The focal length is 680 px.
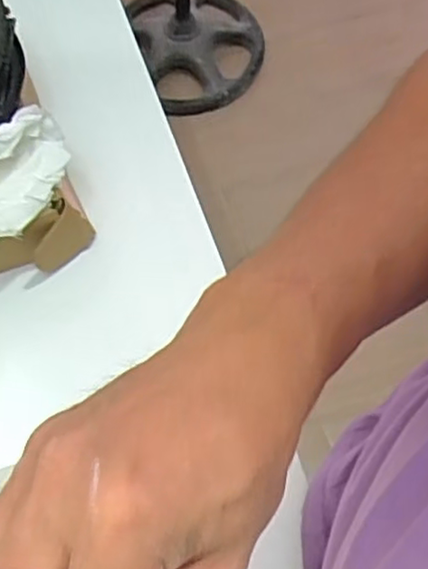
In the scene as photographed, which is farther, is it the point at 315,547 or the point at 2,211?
the point at 2,211

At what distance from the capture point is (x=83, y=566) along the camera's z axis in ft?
0.602

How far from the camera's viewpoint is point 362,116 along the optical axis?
1.840 metres

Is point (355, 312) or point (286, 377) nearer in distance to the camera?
point (286, 377)

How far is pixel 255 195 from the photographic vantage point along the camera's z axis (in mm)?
1601

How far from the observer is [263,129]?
1708 mm

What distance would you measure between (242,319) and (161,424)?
0.060 m

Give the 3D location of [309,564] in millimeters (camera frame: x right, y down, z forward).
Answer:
(73, 213, 497)

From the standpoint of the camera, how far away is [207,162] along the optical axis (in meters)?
1.597

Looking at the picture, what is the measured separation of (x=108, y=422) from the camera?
208 mm

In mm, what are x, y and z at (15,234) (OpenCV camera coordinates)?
(-168, -42, 570)

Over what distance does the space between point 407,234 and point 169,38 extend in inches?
58.80

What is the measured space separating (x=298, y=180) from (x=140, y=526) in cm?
154.2

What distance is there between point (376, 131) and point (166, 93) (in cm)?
137.9

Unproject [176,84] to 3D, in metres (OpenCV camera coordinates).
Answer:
(-0.092, -0.457, 1.660)

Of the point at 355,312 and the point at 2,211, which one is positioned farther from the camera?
the point at 2,211

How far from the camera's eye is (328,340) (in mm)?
249

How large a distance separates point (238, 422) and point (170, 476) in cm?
3.2

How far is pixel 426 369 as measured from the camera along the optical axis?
1.445ft

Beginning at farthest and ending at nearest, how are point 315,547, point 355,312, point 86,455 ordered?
point 315,547 > point 355,312 > point 86,455

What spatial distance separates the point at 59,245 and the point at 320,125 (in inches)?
50.10

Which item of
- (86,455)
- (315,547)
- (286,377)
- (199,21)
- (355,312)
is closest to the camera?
(86,455)

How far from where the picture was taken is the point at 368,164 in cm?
31.6
